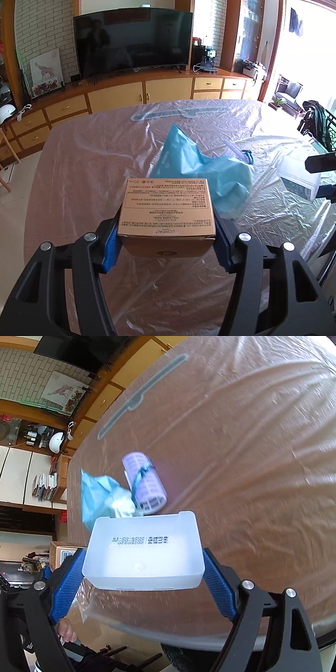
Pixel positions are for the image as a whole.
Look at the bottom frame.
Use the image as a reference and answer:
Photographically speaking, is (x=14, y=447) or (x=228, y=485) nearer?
(x=228, y=485)

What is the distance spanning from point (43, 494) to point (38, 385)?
131.6 cm

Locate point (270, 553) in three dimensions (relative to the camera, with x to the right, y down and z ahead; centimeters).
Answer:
(8.0, 3.6, 10.7)

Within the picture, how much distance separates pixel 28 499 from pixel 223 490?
206.3cm

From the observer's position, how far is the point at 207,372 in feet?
0.513

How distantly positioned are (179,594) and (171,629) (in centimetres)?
4.9

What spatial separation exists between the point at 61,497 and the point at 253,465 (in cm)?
201.0

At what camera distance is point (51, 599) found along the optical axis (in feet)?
0.180

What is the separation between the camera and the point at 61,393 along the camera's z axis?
52.45 inches

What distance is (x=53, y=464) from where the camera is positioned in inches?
66.97

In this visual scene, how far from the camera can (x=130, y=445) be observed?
234 mm

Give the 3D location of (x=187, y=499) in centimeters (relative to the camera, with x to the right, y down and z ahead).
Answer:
(1.9, -0.4, 16.1)

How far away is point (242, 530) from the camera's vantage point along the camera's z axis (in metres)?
0.125

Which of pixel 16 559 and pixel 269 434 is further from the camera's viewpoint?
pixel 16 559

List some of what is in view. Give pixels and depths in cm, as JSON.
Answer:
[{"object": "white plastic tub", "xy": [142, 554], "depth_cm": 10.0}]

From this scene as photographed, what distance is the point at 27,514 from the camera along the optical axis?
2350 mm

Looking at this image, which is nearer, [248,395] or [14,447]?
[248,395]

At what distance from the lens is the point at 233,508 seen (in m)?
0.132
